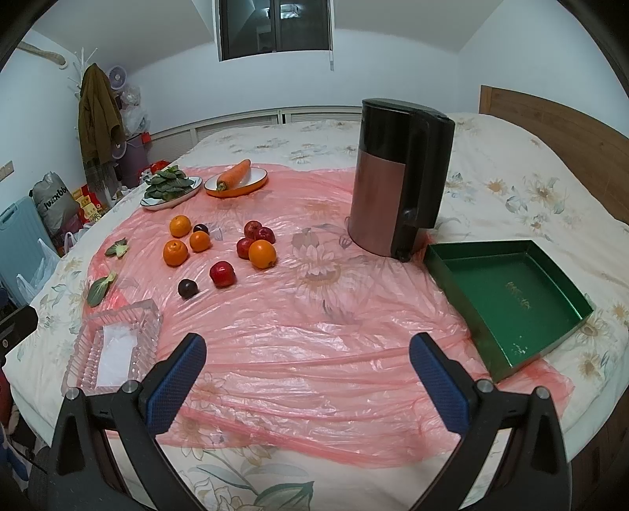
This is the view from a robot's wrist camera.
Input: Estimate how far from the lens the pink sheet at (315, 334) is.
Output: 24.4 cm
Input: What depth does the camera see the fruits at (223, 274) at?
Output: 30.5 cm
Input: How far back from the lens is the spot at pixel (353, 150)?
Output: 82.1 cm
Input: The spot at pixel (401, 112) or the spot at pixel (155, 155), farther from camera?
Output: the spot at pixel (155, 155)
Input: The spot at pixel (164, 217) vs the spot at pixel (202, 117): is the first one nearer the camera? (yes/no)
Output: yes
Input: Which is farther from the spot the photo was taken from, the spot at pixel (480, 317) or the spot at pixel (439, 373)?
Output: the spot at pixel (480, 317)
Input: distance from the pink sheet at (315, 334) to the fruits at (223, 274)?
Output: 14.6 cm
